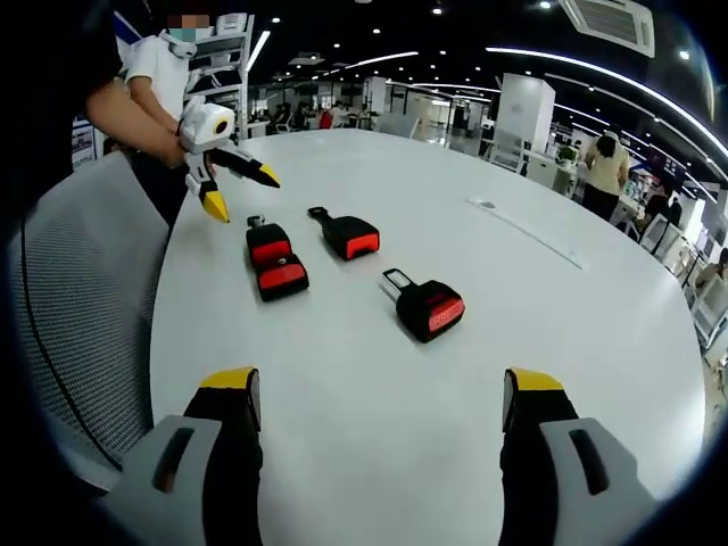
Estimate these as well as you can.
the spot at pixel (522,198) depth from viewpoint: 24.4 inches
d_depth(the spot at pixel (276,280), the spot at pixel (330,373)): 1.9 inches
farthest of the spot at pixel (349,387) and the spot at pixel (182,248): the spot at pixel (182,248)
